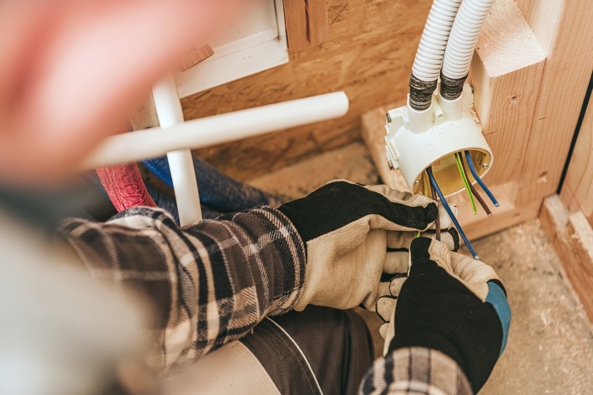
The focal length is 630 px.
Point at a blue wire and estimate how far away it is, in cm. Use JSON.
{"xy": [451, 213], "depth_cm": 71.8}
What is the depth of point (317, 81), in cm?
96.1
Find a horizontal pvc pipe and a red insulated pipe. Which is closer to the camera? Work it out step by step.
Horizontal pvc pipe: at (216, 130), depth ~ 56.4 cm
Red insulated pipe: at (125, 185), depth ~ 71.9 cm
Compare the depths: 56.4 < 71.9
Answer: horizontal pvc pipe
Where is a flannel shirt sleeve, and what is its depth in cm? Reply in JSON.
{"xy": [194, 274], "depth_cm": 57.3}
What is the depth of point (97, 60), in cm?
36.0
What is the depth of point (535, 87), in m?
0.682
